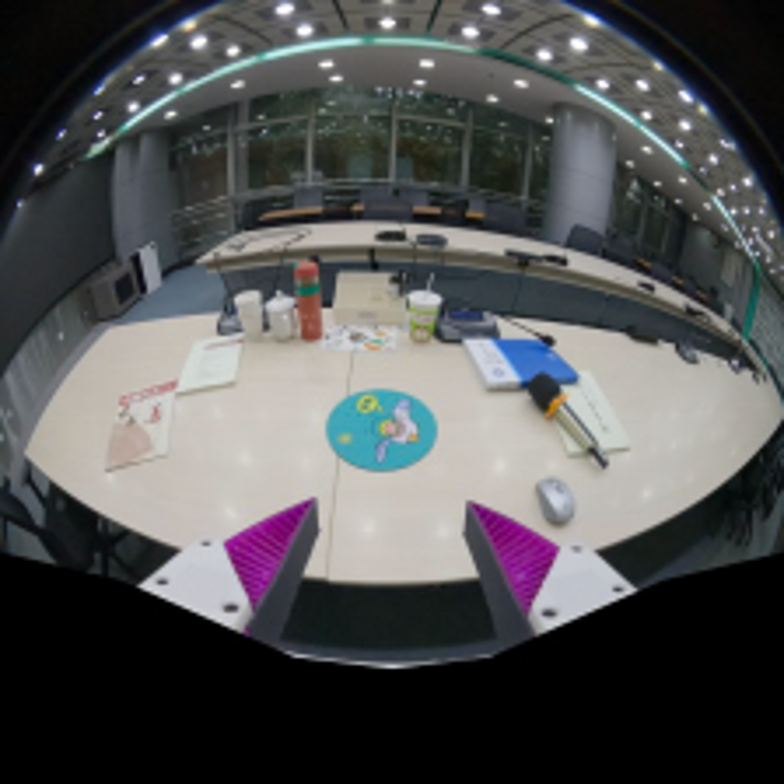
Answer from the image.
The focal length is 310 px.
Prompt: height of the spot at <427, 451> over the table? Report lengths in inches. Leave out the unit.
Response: 0

